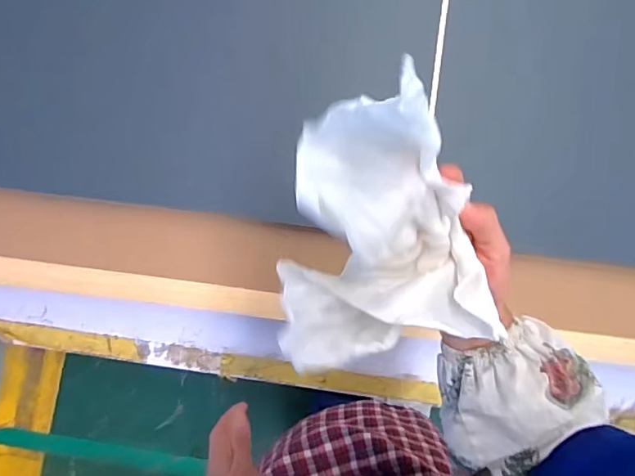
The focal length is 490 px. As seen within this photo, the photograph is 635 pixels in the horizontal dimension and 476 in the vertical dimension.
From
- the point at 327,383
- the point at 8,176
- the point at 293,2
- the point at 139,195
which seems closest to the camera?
the point at 327,383

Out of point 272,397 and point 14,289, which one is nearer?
point 14,289

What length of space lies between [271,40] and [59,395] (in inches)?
47.34

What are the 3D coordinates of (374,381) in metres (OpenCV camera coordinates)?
(0.130, 0.328, 1.118)

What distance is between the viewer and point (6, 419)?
1.31 metres

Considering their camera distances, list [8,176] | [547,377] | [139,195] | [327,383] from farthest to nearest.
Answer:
[139,195] → [8,176] → [327,383] → [547,377]

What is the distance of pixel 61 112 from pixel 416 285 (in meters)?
1.22

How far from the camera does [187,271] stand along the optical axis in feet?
4.75

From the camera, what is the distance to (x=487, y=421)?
36.0 cm

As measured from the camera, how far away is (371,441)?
687mm

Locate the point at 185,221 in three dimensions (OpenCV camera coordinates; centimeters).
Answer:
(-38.4, -4.9, 143.6)

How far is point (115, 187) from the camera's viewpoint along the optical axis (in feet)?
4.46

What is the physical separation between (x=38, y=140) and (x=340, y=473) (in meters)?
1.07

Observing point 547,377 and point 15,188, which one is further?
point 15,188

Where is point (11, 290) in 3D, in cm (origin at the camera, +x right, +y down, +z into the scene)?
(-69.2, 11.9, 112.3)

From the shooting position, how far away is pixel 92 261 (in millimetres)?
1360

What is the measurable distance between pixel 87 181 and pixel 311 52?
0.75 meters

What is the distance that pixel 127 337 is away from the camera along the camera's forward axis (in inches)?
44.25

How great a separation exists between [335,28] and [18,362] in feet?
4.26

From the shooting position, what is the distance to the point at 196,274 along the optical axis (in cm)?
145.4

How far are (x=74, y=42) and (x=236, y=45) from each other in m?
0.47

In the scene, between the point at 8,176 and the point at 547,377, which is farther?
the point at 8,176

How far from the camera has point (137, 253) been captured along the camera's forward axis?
4.576ft
